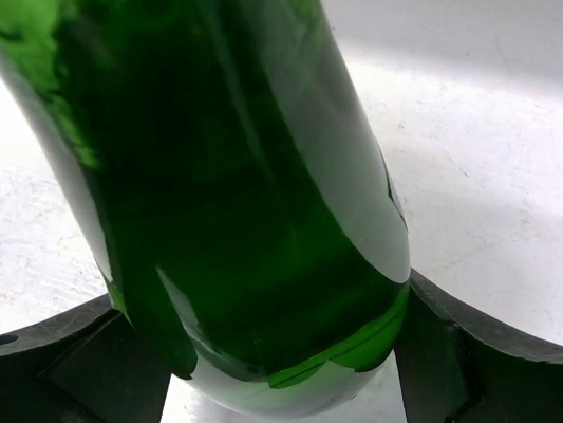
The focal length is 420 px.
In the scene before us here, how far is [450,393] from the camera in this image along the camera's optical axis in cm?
8.1

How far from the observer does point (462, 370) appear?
75 mm

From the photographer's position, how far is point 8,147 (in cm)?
21.5

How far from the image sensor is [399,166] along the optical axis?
0.199 meters

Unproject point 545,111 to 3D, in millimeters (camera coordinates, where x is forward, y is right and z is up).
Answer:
(203, 134, 51)

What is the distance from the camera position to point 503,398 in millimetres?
59

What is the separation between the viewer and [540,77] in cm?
20.9

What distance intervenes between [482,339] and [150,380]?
0.087 metres

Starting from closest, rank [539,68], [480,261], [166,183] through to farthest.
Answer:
[166,183] < [480,261] < [539,68]

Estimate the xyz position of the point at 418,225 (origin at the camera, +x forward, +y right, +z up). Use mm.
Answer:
(190, 64, -7)

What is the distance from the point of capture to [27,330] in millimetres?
88

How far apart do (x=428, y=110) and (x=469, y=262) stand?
79 mm

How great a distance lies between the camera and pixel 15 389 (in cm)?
6.3

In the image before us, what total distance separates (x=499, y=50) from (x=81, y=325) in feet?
0.756

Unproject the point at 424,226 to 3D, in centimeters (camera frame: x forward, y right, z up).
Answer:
(19.0, 6.6, -0.7)

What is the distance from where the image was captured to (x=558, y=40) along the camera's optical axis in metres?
0.215

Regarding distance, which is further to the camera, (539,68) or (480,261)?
(539,68)

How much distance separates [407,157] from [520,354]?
147 millimetres

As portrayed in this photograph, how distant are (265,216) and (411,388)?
74 millimetres

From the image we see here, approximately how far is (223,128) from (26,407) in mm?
53

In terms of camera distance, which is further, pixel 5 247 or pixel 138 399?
pixel 5 247

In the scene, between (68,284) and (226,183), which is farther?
(68,284)

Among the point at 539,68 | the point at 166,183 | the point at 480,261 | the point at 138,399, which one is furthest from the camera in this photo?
the point at 539,68
